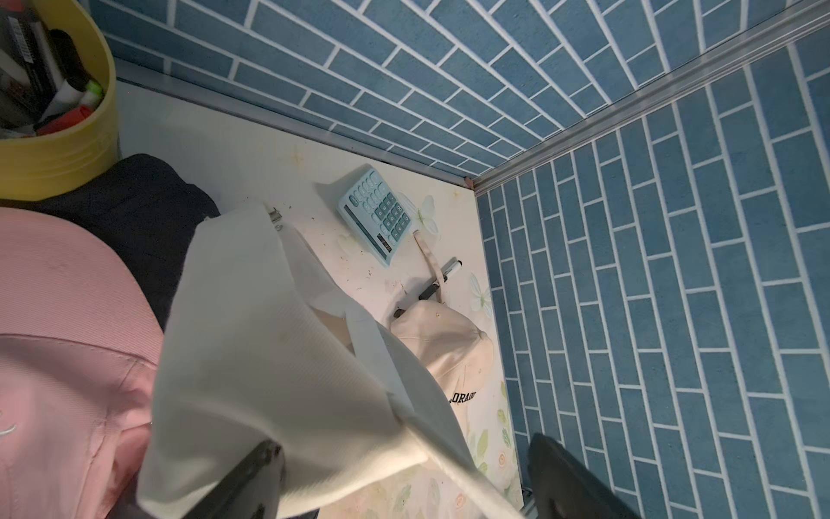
Input: The arm sets a ruler down so it separates the cap at pixel (79, 327) from the calculator. Which side of the ruler is the calculator on in the image, right or left?
Output: right
Input: In this frame rotated by 180 degrees, is the calculator to the left or right of the cap at pixel (79, 327)?
Output: left
Input: If they were matching objects, which would take up fewer pixels in this wrist-camera shot, the cap at pixel (79, 327) or the calculator?
Output: the calculator
